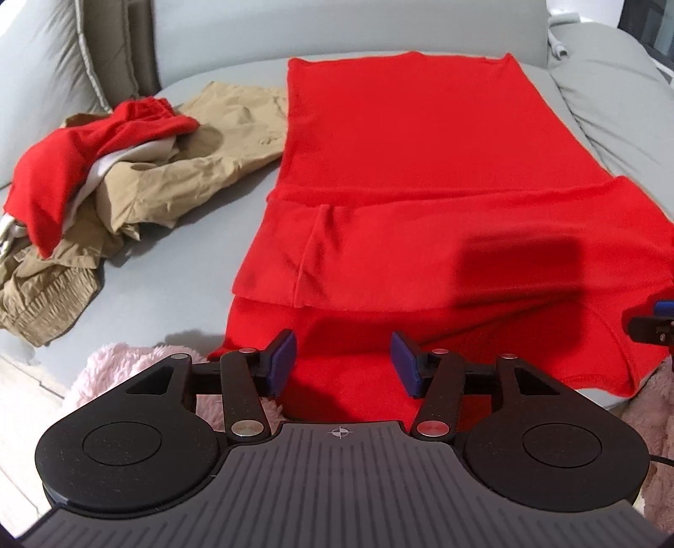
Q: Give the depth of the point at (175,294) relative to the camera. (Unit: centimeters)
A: 22.1 cm.
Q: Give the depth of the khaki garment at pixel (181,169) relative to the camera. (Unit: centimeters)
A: 23.2 cm.
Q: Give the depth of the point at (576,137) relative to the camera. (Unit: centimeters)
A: 33.6 cm.
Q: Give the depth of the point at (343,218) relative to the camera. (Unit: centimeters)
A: 22.9 cm.
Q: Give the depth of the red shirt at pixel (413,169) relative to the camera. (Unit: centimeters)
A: 29.0 cm.
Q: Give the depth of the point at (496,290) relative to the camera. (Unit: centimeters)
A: 18.8 cm.
